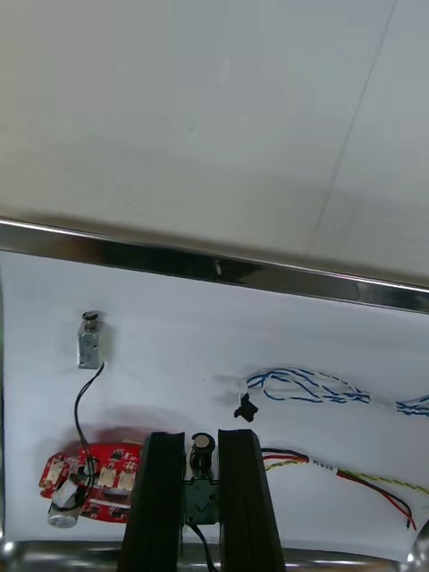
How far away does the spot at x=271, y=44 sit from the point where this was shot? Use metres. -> 0.129 m
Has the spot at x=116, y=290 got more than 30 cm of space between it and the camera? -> no
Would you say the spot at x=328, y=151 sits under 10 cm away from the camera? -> no
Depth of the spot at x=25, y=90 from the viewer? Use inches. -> 5.1 in
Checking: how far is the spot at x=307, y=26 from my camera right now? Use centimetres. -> 12.8 cm
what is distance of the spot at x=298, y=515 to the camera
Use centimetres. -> 24.6 cm
